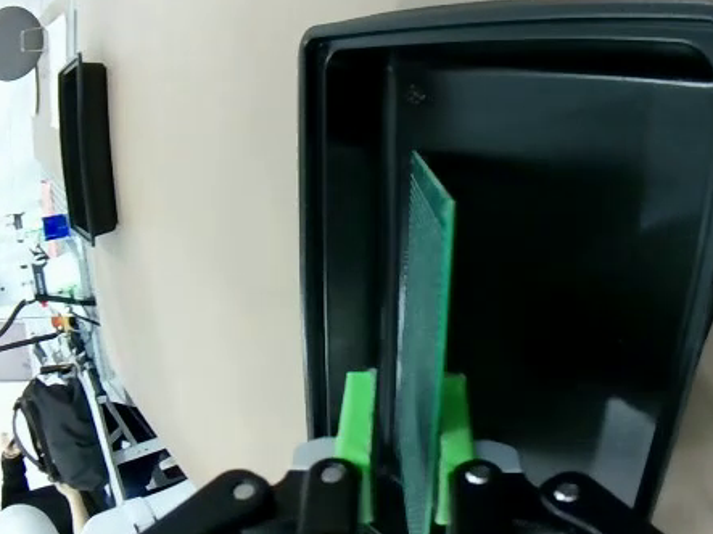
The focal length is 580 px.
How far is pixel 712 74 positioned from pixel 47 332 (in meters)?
2.711

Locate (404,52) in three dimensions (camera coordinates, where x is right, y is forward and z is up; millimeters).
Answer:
(14, 166, 65)

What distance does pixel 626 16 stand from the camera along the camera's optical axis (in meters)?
0.095

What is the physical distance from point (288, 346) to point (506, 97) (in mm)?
180

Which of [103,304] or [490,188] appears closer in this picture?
[490,188]

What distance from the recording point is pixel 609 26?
100 mm

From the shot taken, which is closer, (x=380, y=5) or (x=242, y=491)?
(x=242, y=491)

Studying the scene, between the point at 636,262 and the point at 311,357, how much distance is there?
4.70 inches

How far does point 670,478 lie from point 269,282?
212 mm

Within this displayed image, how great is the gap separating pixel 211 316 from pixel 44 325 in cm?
246.2

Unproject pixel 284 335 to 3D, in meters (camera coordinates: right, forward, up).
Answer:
(-0.037, 0.293, -0.035)

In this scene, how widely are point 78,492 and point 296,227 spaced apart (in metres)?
1.927

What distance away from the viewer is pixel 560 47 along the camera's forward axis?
0.394ft

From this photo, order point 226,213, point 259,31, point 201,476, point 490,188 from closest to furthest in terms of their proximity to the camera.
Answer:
point 490,188 → point 259,31 → point 226,213 → point 201,476

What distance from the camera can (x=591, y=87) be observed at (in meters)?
0.132

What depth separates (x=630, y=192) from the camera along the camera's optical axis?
0.130 meters

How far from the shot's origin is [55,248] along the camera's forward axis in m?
1.788

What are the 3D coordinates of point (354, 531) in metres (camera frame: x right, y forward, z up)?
(-0.001, 0.088, -0.044)

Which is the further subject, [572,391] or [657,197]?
[572,391]

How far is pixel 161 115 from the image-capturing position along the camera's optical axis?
38.5 cm

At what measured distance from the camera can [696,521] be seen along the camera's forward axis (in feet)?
0.420

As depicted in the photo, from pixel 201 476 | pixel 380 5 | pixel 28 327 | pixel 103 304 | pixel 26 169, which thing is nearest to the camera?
pixel 380 5

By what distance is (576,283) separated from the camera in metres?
0.148
